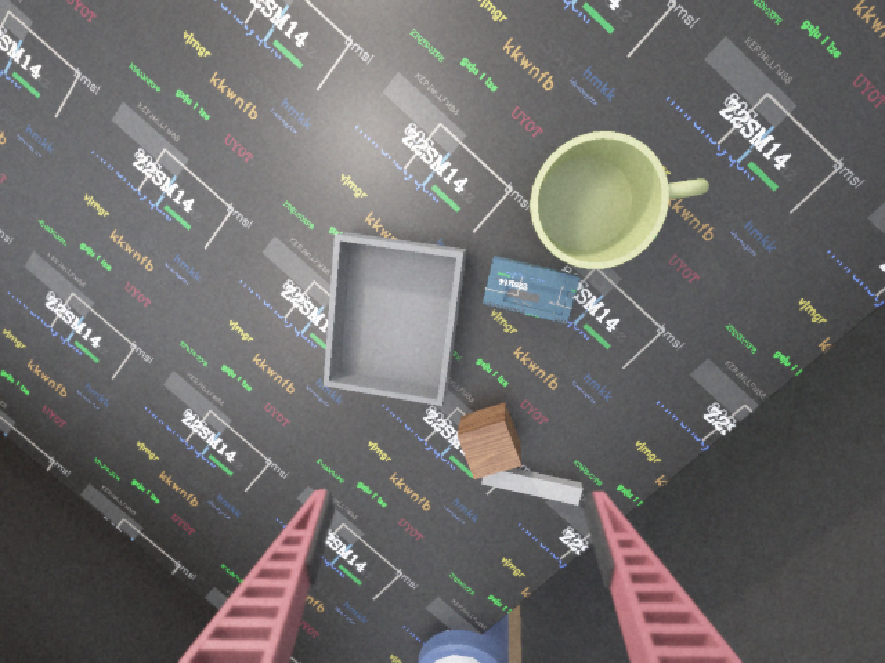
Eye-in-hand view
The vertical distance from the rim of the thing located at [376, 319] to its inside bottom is 0.03 m.
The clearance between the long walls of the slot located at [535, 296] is 0.02 m.
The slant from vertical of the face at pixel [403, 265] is 90 degrees.
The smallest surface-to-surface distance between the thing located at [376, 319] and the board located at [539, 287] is 0.02 m.
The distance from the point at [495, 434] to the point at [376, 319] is 0.14 m.
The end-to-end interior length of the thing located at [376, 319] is 0.11 m.
